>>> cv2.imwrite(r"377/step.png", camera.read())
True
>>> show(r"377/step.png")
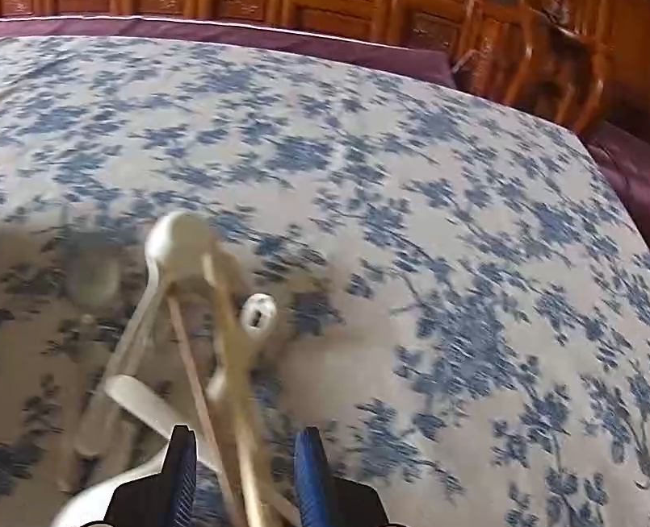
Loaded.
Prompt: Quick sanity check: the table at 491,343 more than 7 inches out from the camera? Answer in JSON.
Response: {"result": true}

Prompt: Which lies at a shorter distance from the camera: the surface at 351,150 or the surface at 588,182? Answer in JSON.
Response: {"result": "surface at 351,150"}

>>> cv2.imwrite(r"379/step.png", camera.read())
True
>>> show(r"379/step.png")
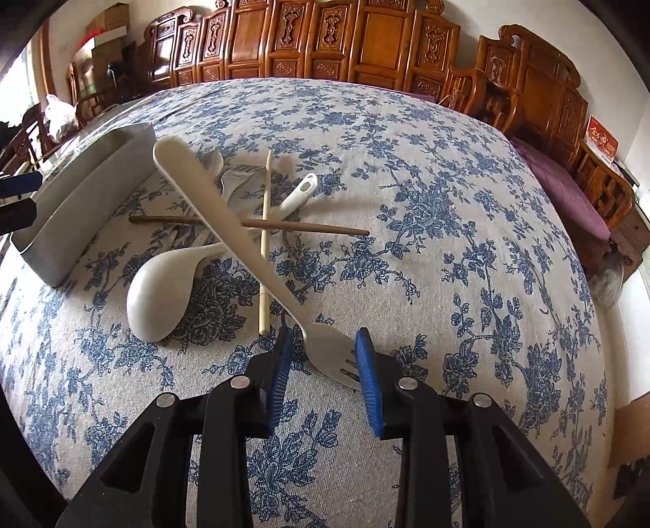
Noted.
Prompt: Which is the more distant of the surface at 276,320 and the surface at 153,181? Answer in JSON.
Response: {"result": "surface at 153,181"}

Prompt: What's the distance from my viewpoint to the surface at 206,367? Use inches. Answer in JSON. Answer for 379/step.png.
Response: {"result_in": 4.6}

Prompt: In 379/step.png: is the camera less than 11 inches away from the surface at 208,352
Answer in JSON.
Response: {"result": true}

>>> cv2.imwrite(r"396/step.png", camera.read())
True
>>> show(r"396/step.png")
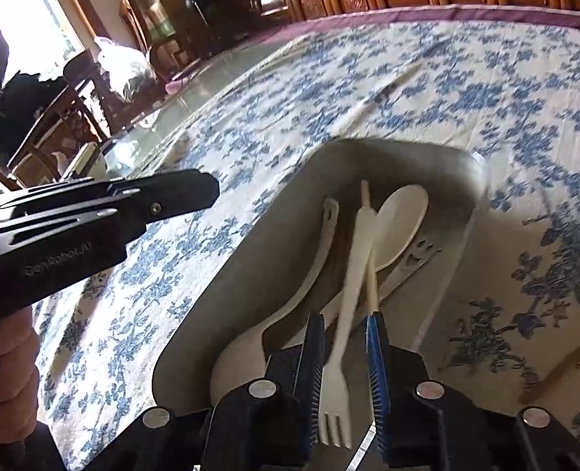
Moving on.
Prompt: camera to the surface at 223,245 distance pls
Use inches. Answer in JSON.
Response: {"result_in": 11.9}

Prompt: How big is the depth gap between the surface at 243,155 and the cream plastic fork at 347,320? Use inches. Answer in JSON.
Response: {"result_in": 8.5}

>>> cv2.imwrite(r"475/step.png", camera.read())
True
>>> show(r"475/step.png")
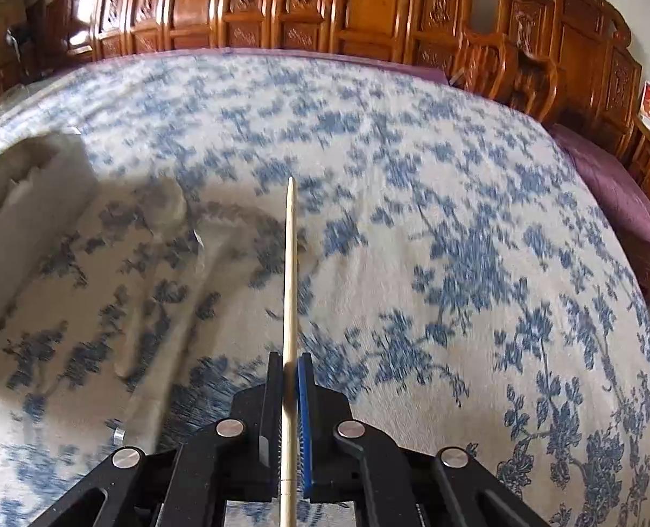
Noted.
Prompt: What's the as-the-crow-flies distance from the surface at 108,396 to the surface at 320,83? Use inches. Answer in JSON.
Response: {"result_in": 18.1}

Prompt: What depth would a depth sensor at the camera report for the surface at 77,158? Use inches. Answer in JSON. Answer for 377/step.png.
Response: {"result_in": 13.9}

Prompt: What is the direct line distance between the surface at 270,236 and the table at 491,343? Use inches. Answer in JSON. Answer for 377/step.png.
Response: {"result_in": 5.9}

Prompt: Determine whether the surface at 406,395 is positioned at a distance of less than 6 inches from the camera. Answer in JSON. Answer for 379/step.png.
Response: {"result": true}

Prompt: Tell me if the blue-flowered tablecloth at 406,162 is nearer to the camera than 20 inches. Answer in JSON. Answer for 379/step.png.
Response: {"result": true}

